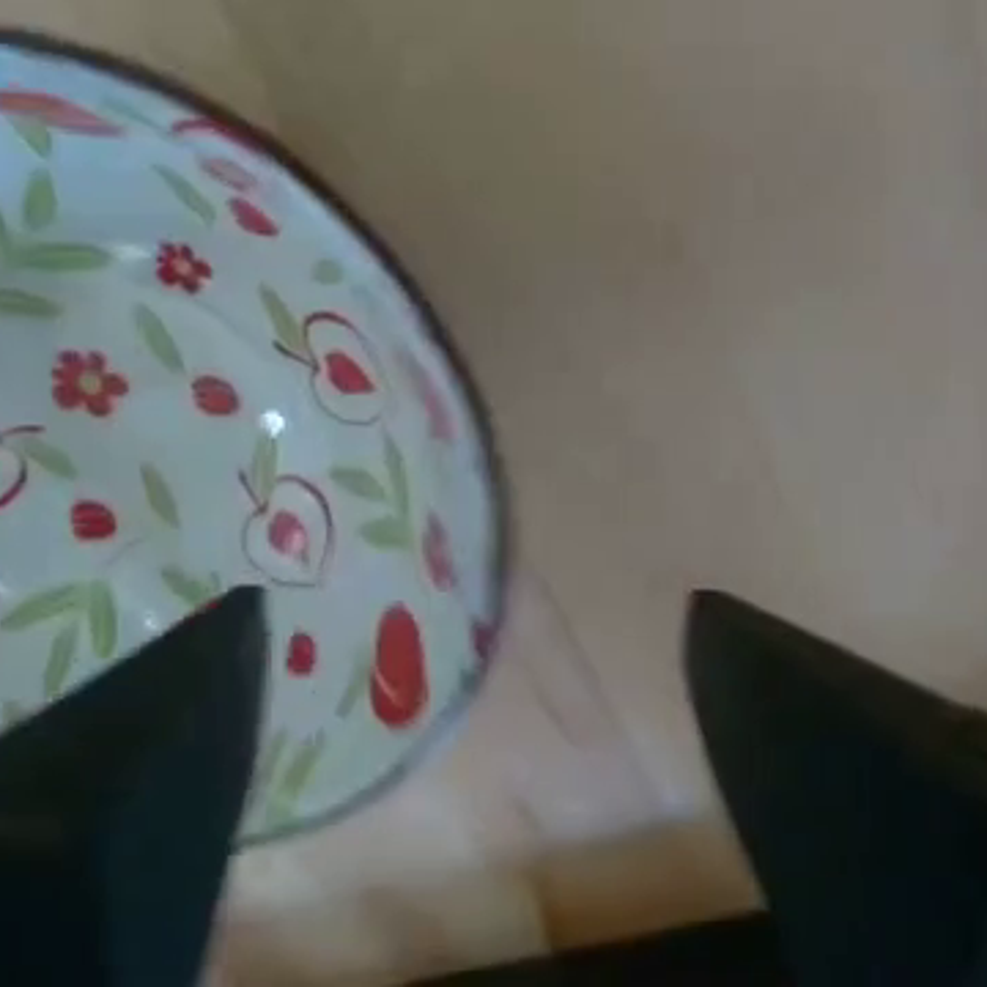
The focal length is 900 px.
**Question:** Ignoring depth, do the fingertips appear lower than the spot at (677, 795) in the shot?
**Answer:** no

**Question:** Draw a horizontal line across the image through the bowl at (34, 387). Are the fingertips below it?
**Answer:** yes

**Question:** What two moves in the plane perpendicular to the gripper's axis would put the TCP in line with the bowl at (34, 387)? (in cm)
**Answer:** 6.8 cm left, 2.2 cm up

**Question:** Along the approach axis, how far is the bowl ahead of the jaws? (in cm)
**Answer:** 4.3 cm

